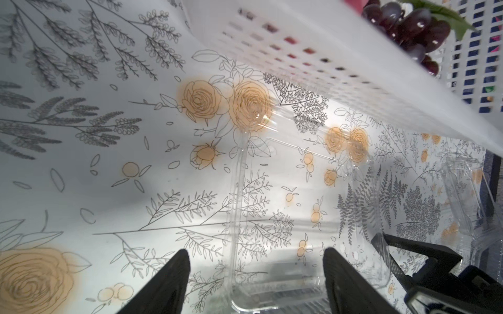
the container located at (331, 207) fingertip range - 13.8 centimetres
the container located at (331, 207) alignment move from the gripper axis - 8.8 centimetres right; 5.2 centimetres down
